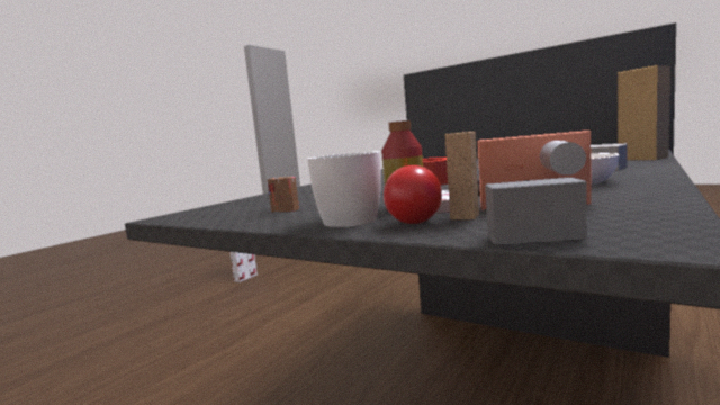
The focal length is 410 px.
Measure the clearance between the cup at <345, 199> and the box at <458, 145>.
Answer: 8.3cm
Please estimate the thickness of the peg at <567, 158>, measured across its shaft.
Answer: 3.5cm
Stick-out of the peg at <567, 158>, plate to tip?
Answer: 5.9cm
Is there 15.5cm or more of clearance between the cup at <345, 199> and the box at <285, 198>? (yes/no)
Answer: No
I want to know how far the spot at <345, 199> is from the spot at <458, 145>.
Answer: 14.1cm
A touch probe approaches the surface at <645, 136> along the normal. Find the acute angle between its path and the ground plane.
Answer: 0 deg
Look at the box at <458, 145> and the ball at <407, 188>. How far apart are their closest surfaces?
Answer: 0.8cm
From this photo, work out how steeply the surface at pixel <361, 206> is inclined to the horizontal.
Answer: 78 deg
